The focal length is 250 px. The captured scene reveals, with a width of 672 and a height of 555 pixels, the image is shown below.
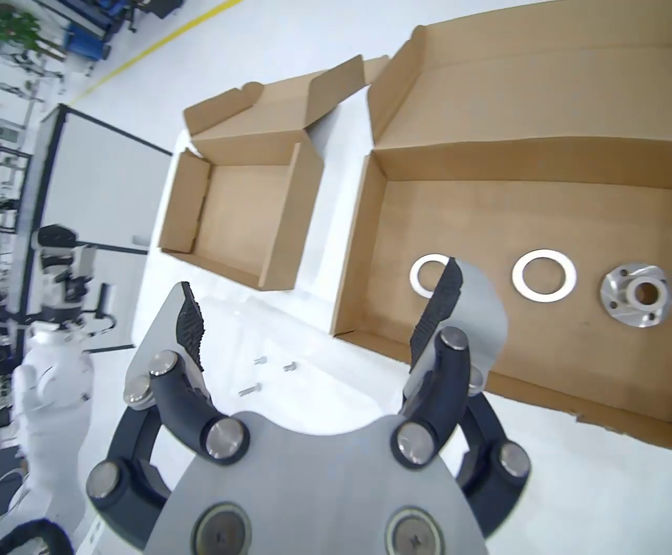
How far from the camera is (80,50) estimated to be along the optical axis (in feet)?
9.430

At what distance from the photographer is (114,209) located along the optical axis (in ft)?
2.570

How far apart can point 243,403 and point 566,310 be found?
47.0 centimetres

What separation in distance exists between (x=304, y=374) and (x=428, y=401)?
1.105 ft

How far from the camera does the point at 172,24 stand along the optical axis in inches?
93.05

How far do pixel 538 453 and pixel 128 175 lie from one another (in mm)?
1125

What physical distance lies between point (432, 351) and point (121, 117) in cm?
378.7

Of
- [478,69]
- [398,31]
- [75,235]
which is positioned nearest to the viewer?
[478,69]

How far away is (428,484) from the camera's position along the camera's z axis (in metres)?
0.050

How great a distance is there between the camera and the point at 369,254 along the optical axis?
12.77 inches

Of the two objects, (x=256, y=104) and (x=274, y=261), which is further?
(x=256, y=104)

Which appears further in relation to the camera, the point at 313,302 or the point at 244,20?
the point at 244,20

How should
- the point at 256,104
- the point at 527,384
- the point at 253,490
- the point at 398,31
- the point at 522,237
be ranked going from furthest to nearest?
the point at 398,31, the point at 256,104, the point at 522,237, the point at 527,384, the point at 253,490

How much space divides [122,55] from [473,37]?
4.473 meters

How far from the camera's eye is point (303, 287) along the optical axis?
39.4 cm

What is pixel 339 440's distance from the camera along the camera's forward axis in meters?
0.057

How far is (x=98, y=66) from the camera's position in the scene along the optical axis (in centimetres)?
332.8

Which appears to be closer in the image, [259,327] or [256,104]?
[259,327]

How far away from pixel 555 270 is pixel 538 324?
5.4 cm

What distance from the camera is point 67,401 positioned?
384mm

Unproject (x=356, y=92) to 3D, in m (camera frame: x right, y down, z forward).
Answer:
(0.053, -0.289, 0.397)

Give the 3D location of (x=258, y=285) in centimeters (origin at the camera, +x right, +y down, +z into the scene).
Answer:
(-9.1, 2.2, 34.6)

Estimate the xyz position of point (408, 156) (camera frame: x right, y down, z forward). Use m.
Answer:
(0.094, -0.126, 0.274)
